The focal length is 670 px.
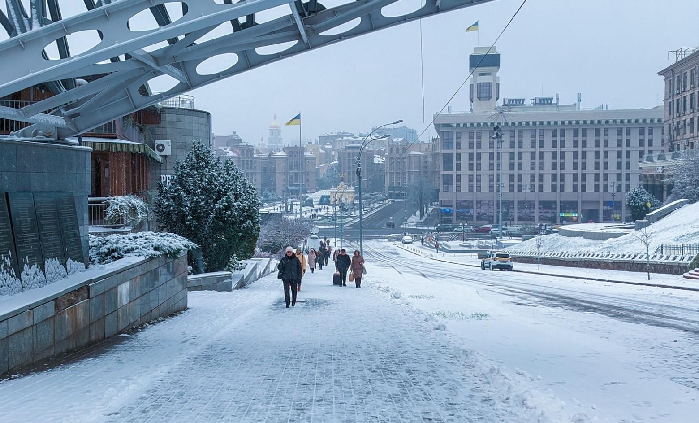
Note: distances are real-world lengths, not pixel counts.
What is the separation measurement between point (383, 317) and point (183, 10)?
7258mm

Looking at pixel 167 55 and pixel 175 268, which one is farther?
pixel 175 268

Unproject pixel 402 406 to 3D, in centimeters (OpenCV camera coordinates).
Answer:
(53, 198, 679)

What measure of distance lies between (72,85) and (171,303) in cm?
516

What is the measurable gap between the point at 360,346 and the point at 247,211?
16125 millimetres

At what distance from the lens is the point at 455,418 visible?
250 inches

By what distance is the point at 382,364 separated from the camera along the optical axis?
8.91 metres

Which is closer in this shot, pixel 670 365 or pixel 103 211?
pixel 670 365

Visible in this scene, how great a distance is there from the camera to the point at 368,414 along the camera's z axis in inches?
255

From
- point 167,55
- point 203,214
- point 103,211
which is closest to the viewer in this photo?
point 167,55

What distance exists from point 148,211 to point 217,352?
13437 mm

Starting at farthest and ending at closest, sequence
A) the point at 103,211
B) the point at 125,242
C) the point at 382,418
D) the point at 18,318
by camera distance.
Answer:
the point at 103,211 > the point at 125,242 > the point at 18,318 > the point at 382,418

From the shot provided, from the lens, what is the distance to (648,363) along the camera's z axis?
30.1 ft

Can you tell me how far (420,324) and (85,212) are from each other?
22.2ft

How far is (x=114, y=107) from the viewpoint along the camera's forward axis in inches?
538

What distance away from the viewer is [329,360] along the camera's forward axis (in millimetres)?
9116

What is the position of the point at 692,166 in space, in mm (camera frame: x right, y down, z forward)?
(27691, -3622, 54022)

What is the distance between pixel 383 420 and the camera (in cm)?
629

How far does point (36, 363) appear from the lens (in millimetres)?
8418

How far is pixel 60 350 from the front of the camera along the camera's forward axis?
911 cm

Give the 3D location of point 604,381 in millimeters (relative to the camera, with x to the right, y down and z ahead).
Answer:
(2973, 1988, 7798)

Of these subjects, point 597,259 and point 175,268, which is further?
point 597,259

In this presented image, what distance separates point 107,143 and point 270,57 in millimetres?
10599
